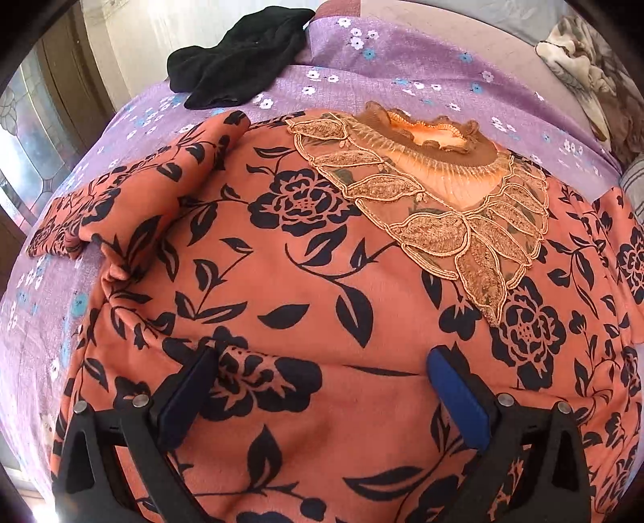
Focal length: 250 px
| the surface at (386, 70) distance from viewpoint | 33.3 cm |
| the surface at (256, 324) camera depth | 12.5 cm |
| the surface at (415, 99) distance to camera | 29.6 cm |
